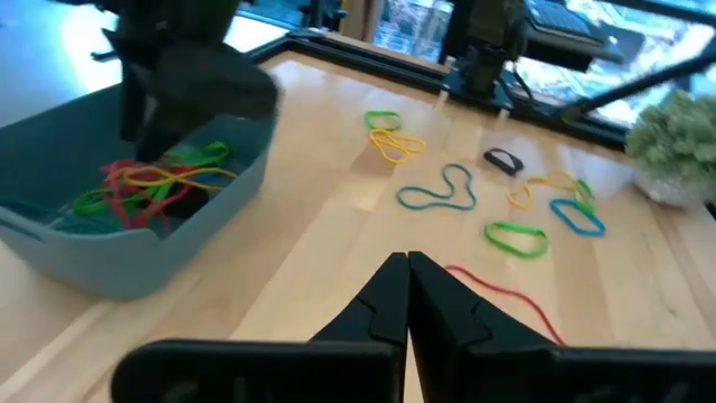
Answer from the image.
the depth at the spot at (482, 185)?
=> about 45.3cm
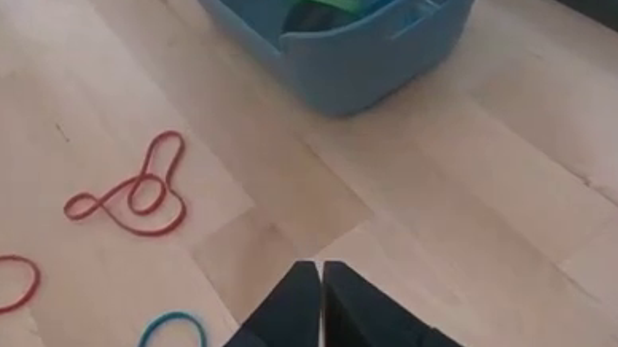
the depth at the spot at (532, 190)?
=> about 27.8cm
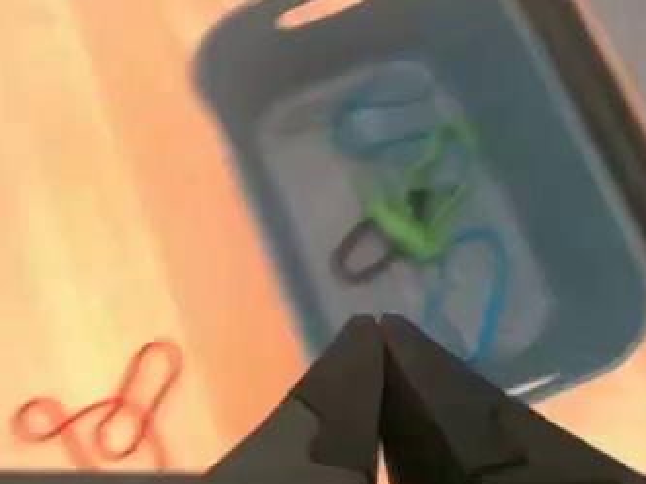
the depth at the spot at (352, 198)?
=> about 33.8cm
